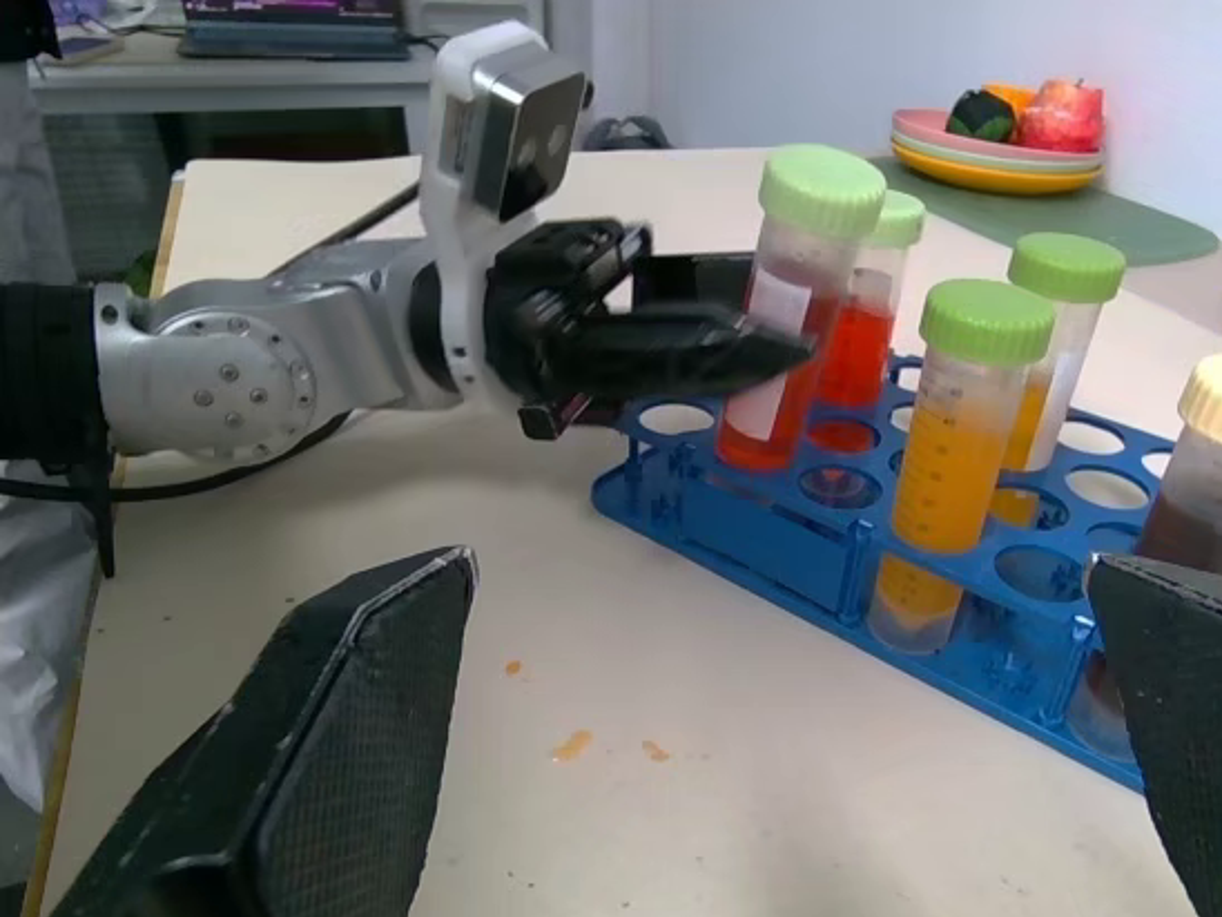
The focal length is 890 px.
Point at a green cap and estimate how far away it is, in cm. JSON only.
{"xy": [1078, 268], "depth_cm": 26.1}
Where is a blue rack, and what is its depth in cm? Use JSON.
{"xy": [799, 536], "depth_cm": 28.4}
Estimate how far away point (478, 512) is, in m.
0.336
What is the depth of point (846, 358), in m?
0.324
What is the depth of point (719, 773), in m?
0.244
